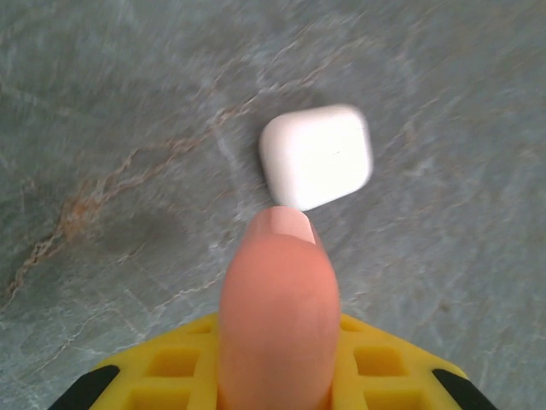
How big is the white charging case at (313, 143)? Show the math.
True span ≈ 4.4 cm
Edge pixels: (306, 110), (328, 202)
Span in the image = √((328 − 306)² + (202 − 110)²) = 95 px
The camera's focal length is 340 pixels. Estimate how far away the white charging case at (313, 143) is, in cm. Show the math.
Distance from the camera = focal length × true span ÷ span in the image = 340 × 4.4 ÷ 95 = 15.7 cm
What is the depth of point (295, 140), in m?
0.14
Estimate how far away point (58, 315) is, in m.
0.11
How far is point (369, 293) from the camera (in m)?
0.20
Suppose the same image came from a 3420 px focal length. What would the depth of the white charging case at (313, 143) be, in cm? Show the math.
Distance from the camera = focal length × true span ÷ span in the image = 3420 × 4.4 ÷ 95 = 158.4 cm
